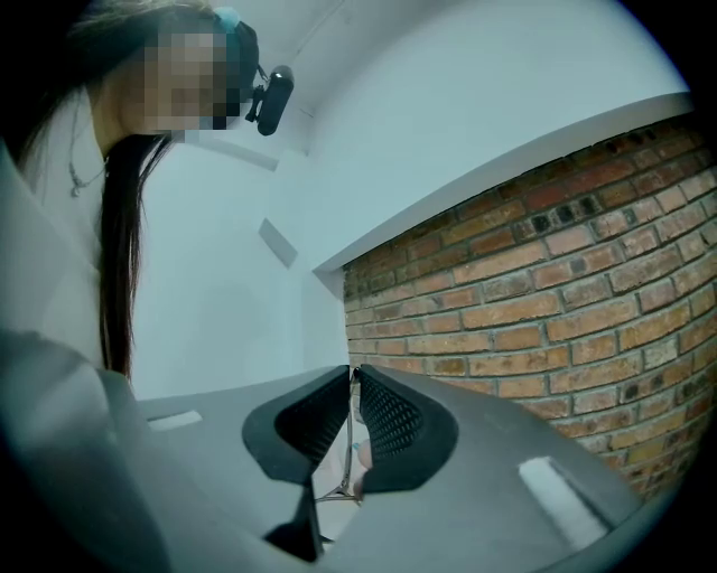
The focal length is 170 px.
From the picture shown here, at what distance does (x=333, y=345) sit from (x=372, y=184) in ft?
2.087

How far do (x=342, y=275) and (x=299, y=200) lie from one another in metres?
0.467

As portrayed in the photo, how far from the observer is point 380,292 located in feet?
2.042

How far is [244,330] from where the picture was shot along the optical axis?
1.811ft

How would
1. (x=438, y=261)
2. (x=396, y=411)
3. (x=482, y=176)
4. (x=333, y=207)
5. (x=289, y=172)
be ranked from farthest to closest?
(x=289, y=172)
(x=333, y=207)
(x=438, y=261)
(x=482, y=176)
(x=396, y=411)

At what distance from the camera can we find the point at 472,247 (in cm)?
39.6

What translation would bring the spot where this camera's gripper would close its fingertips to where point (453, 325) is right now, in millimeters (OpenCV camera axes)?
(260, 56, 303)

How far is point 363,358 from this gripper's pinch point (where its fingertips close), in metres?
0.586

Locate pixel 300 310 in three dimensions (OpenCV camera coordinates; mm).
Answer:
(-237, 108, 671)

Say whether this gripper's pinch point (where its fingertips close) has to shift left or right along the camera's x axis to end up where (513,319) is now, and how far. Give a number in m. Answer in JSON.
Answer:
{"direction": "right", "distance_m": 0.362}

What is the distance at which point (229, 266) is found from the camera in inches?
22.79

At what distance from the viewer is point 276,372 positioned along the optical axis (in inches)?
22.23

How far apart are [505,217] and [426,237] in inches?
9.30

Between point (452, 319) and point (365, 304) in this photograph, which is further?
point (365, 304)

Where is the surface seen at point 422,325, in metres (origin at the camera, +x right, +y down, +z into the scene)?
(0.192, 0.121, 0.477)

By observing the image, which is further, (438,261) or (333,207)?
(333,207)

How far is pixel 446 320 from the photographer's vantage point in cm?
42.5

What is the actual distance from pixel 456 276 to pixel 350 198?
1.410 ft

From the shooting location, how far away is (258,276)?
634mm

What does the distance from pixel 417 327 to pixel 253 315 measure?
592 millimetres

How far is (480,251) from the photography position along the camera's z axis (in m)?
0.380

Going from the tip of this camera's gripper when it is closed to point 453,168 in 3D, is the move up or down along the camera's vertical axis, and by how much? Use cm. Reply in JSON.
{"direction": "up", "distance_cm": 30.8}

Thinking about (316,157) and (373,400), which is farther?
(316,157)

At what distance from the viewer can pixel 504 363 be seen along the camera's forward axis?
0.297 metres

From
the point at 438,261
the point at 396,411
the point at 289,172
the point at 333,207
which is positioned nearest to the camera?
the point at 396,411

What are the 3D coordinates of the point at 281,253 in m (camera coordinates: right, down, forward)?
(-0.347, -0.141, 0.718)

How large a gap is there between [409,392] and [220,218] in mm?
893
